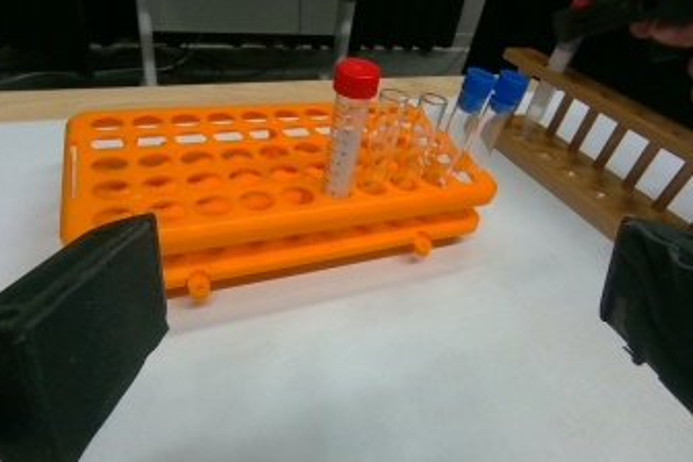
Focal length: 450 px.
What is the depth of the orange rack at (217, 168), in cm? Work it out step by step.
True size ≈ 23.7 cm
Opposite edges: (62, 209), (492, 195)
Size in pixels = √((492 - 62)² + (209 - 195)²) = 430 px
Depth = focal length · true size / size in pixels = 450 · 23.7 / 430 = 24.8 cm
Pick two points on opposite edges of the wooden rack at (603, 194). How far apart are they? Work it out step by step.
True size ≈ 9.2 cm
Opposite edges: (593, 224), (651, 110)
Size in pixels = √((651 - 593)² + (224 - 110)²) = 128 px
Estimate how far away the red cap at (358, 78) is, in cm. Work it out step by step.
True size ≈ 1.9 cm
Opposite edges: (335, 78), (378, 78)
Size in pixels = 378 - 335 = 43 px
Depth = focal length · true size / size in pixels = 450 · 1.9 / 43 = 19.9 cm
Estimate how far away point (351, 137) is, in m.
0.220
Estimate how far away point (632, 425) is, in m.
0.220
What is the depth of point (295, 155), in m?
0.274
